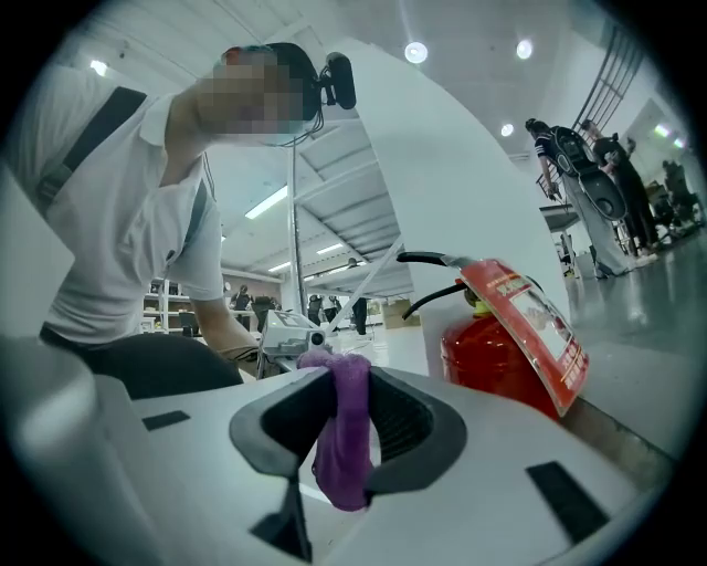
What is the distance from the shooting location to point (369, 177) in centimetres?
66.3

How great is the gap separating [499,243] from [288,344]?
330 millimetres

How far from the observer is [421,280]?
0.241m

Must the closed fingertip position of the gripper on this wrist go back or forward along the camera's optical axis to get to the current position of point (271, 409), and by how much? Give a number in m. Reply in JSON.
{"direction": "back", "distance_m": 0.049}

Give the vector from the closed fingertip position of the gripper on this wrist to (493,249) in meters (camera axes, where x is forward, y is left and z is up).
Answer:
(0.094, -0.216, 0.104)

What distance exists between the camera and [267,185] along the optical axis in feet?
7.667

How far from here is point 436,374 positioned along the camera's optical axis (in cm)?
21.0

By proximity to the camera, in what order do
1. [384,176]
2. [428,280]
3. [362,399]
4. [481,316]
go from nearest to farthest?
[362,399] < [481,316] < [428,280] < [384,176]

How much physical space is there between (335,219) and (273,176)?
6.851 feet

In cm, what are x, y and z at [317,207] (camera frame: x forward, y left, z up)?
(81.7, 17.7, 39.8)

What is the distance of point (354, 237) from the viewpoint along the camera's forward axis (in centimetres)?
124.9

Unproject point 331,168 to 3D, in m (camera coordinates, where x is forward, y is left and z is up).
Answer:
(1.023, 0.137, 0.799)

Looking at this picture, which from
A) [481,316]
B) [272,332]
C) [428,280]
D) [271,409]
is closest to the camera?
[271,409]

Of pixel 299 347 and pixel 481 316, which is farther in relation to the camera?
pixel 299 347

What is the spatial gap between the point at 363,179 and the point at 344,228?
1.448 feet

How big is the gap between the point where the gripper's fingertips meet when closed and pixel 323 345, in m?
0.125

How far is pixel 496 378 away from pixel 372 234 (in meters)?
1.249

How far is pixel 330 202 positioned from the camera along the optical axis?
80.6 cm

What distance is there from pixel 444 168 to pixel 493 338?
0.945 feet

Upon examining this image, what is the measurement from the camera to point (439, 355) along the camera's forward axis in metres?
0.212

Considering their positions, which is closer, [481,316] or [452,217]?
[481,316]

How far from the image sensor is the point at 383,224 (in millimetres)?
1130

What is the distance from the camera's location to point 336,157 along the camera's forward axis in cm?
93.7

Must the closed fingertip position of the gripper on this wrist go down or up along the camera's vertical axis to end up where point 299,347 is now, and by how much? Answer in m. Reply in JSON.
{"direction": "down", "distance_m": 0.029}

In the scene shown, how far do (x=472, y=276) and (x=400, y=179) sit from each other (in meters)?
0.243

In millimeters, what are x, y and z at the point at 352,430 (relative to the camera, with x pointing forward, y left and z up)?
(82, -1, -90)
